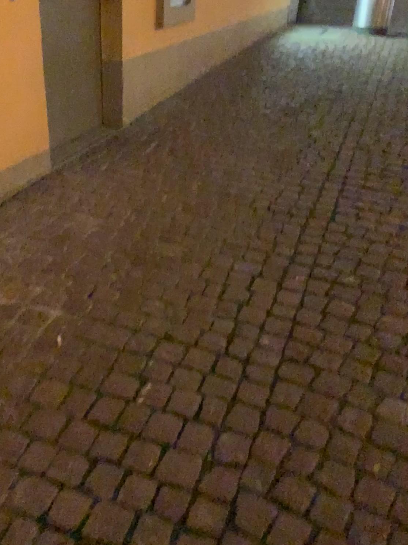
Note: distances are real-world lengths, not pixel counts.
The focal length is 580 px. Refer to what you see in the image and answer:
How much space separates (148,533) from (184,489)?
160 mm

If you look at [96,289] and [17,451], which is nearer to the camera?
[17,451]

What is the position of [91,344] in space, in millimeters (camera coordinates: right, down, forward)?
(-390, 248, 1995)

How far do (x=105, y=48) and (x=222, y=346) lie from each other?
8.19 feet

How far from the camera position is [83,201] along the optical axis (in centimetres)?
300

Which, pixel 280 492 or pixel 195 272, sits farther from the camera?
pixel 195 272

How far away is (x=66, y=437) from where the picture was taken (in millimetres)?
1635

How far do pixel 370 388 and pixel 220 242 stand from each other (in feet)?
3.52

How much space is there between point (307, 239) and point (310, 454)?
134 centimetres

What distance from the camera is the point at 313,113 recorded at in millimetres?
4817

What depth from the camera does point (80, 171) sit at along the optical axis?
337 centimetres

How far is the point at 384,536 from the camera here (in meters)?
1.41

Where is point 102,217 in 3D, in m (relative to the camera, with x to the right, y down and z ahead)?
(-0.50, -0.27, 2.84)

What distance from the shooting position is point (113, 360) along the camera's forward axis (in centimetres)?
193

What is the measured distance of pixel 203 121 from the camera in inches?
172

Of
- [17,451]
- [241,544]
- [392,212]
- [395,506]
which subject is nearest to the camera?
[241,544]

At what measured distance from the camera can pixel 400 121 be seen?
186 inches

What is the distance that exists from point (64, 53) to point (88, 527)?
2.81 metres

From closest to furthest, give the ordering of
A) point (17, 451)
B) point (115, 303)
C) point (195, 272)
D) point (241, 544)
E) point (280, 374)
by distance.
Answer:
point (241, 544), point (17, 451), point (280, 374), point (115, 303), point (195, 272)

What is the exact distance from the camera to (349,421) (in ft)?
5.74

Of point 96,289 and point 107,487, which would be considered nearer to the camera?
point 107,487

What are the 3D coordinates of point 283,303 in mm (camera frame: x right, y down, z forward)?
(312, 121, 2310)

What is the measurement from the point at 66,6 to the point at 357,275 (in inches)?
88.2
